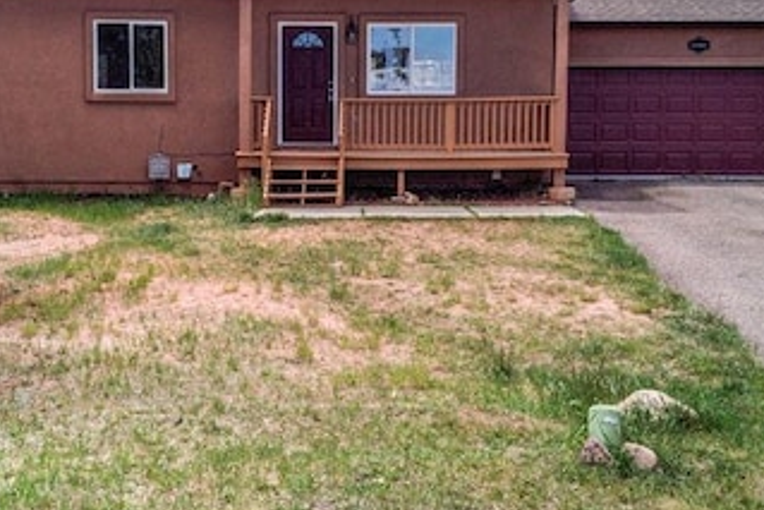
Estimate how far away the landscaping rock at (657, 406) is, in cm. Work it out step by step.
Edges: (619, 401), (697, 415)
Actual size ≈ 40.2 cm
Size in pixels = √((697 - 619)² + (415 - 401)²) = 79 px
Focal length ≈ 1030 px
Distance = focal length · actual size / size in pixels = 1030 · 40.2 / 79 = 524.1 cm
